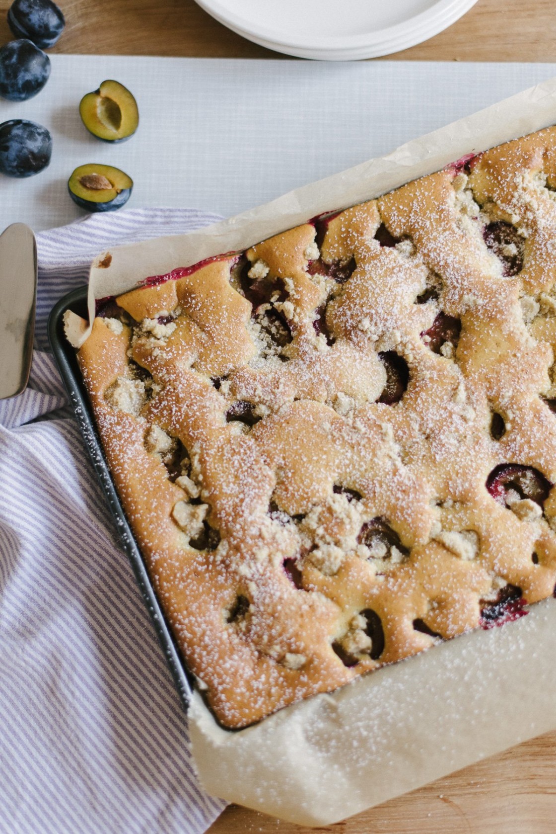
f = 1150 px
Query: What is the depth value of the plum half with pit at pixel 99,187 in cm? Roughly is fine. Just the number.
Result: 78
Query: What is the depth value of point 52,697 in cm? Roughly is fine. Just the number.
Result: 72
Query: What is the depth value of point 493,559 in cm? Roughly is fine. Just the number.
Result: 67
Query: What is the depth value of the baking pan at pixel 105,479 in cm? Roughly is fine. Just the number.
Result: 69
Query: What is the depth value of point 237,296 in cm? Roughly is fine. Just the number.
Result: 71
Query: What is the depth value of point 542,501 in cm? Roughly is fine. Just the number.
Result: 68
